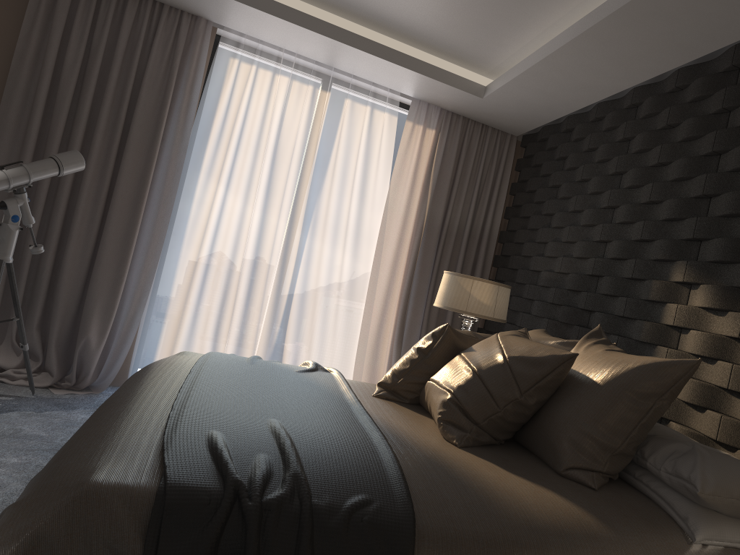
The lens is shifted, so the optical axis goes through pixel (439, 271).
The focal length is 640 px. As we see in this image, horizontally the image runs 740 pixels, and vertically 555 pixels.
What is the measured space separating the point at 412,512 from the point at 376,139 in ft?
11.9

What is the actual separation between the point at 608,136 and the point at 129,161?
2.98 metres

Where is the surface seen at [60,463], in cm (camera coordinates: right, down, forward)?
(-88, 45, 148)

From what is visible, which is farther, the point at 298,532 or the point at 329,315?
the point at 329,315

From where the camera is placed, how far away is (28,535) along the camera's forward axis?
3.99 feet

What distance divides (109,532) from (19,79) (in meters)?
3.54

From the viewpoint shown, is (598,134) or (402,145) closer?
(598,134)

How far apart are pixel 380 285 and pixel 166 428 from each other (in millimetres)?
3265

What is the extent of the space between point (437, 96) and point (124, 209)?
227 cm

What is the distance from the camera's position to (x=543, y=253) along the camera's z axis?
4355 millimetres

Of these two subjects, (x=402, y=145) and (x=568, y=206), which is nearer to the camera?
(x=568, y=206)

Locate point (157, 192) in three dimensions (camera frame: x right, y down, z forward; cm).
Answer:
(-182, -51, 411)

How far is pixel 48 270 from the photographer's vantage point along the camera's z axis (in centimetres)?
383

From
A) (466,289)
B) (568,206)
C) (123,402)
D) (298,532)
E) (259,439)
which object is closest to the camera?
(298,532)

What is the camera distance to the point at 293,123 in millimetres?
4484

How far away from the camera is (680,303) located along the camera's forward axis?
2856 millimetres

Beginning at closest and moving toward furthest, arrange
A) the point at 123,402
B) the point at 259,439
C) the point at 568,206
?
the point at 259,439, the point at 123,402, the point at 568,206

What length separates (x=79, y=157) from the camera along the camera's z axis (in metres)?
3.52

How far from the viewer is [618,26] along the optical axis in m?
2.96

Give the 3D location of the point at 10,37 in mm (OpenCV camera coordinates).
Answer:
(-2593, -1409, 3841)

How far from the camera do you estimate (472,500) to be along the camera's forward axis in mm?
1664

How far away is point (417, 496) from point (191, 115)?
344cm

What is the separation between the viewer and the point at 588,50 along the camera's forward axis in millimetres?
3303
